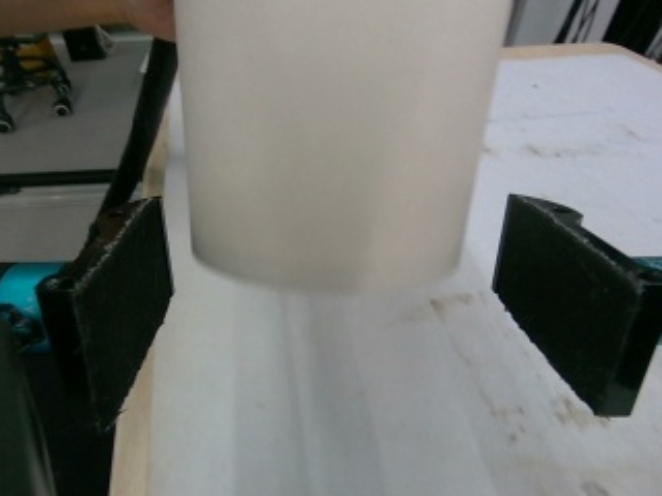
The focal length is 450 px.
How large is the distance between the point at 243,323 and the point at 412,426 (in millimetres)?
91

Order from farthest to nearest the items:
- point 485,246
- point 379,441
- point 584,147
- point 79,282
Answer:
point 584,147
point 485,246
point 379,441
point 79,282

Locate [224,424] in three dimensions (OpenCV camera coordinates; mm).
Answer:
(-44, 73, 181)

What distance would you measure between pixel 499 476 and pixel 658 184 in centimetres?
26.5

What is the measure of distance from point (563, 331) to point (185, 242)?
0.219 meters

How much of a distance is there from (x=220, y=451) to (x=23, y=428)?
14.0 centimetres

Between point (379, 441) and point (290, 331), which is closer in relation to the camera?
point (379, 441)

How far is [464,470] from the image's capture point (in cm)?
17.5

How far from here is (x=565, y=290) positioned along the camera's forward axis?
87 millimetres

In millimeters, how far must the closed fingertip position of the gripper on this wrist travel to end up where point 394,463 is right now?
102

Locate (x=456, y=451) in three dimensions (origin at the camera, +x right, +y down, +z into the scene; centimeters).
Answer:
(4.9, 8.0, 18.0)

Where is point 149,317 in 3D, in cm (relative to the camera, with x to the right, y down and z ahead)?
(-3.9, 1.5, 9.4)

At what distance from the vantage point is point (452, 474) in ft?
0.569

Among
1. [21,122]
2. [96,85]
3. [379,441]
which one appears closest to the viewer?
[379,441]

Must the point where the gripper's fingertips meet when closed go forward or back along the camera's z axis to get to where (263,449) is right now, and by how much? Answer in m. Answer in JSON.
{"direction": "forward", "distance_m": 0.063}

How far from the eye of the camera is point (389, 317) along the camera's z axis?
229 millimetres

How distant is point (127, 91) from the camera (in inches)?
76.43

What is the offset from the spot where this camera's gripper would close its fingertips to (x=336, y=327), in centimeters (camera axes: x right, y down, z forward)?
(0.2, 3.3, 10.9)

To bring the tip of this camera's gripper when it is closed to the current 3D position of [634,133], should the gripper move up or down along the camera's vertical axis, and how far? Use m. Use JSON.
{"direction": "up", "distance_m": 0.102}

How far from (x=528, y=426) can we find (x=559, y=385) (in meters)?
0.028

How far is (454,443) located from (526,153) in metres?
0.251

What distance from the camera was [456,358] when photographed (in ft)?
0.698

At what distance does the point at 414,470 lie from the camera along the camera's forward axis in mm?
174

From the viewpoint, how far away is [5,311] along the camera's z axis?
0.074 metres

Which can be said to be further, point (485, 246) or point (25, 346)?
point (485, 246)

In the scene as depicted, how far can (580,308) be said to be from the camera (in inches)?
3.28

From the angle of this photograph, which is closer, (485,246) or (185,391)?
(185,391)
